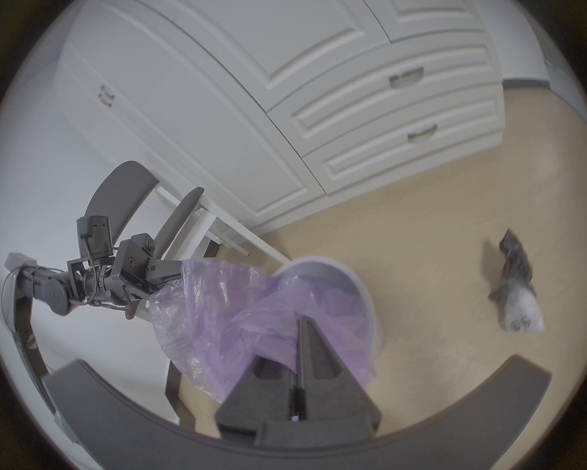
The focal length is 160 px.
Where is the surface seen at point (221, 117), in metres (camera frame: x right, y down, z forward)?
(-0.226, -0.370, 0.401)

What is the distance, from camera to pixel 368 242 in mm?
476

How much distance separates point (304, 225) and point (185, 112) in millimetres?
644

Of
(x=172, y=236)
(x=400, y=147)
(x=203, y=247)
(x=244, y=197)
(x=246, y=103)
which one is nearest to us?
(x=172, y=236)

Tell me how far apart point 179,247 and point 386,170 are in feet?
2.283

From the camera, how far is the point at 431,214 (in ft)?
1.256

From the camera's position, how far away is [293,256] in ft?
2.148

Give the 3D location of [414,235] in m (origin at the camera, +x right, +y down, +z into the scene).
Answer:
(0.349, 0.000, 0.390)

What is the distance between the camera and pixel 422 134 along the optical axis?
1.180 ft

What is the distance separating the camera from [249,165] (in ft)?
1.769

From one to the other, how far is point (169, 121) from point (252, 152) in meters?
0.335

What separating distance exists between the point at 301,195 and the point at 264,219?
0.244 m

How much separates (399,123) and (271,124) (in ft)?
1.271

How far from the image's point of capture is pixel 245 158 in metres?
0.519

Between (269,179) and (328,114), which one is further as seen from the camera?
(269,179)

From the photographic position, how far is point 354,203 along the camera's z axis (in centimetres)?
60.6

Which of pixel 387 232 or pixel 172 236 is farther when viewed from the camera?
pixel 387 232

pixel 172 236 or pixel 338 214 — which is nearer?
pixel 172 236

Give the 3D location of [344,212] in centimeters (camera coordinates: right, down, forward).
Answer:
(20.4, -9.3, 61.5)

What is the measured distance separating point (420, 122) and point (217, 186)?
78.0cm

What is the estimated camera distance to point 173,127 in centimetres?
41.2

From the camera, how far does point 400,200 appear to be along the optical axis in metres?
0.479

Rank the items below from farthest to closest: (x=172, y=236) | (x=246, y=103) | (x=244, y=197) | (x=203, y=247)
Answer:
(x=203, y=247), (x=244, y=197), (x=246, y=103), (x=172, y=236)
